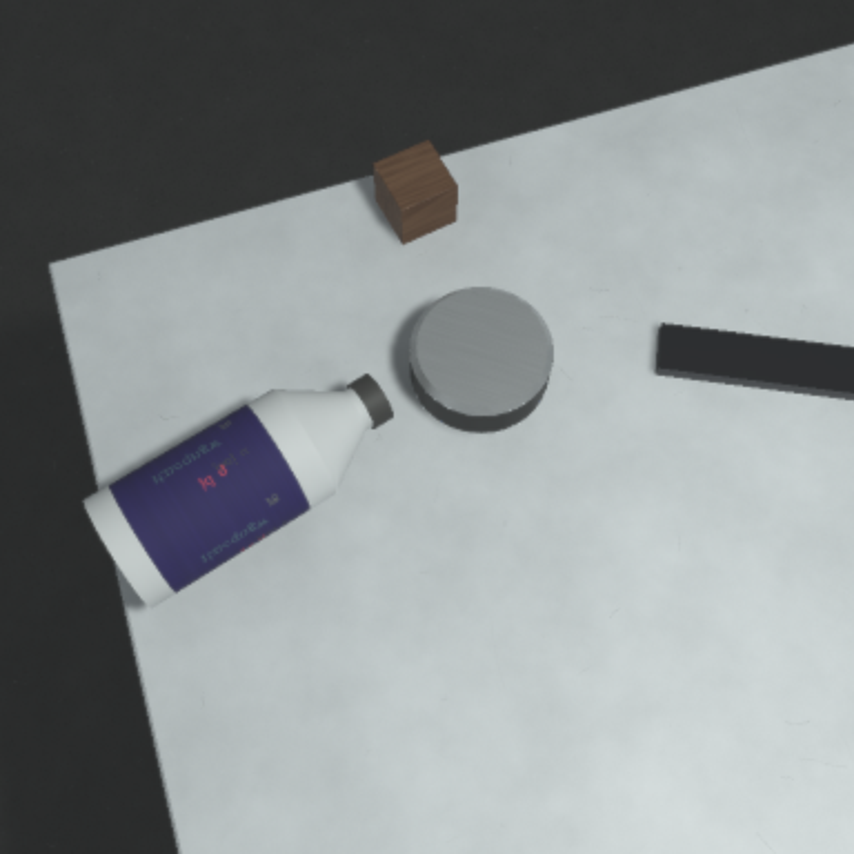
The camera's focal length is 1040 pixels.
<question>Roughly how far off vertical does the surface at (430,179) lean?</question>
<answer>90°.</answer>
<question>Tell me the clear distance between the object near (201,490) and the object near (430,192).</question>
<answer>4 inches.</answer>
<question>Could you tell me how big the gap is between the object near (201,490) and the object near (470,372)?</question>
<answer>1 inch.</answer>
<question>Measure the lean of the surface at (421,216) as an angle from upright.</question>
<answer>0°.</answer>
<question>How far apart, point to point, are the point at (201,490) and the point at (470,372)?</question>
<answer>7 inches.</answer>
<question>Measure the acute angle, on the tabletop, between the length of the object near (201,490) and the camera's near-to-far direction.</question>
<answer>55°.</answer>
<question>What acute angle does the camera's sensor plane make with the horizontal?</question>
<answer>23°.</answer>
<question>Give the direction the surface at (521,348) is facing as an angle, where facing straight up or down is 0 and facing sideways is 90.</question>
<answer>0°.</answer>
